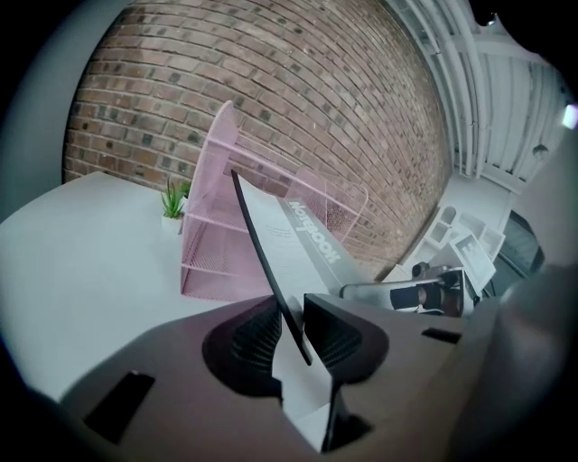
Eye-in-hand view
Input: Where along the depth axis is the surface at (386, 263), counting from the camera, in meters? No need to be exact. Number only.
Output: 1.57
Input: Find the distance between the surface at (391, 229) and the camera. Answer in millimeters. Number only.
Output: 1155
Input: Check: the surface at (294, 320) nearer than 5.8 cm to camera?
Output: no
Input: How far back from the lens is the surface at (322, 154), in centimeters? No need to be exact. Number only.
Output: 55
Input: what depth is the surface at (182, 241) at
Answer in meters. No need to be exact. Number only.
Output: 0.14
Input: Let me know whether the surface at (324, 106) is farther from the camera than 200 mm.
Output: yes
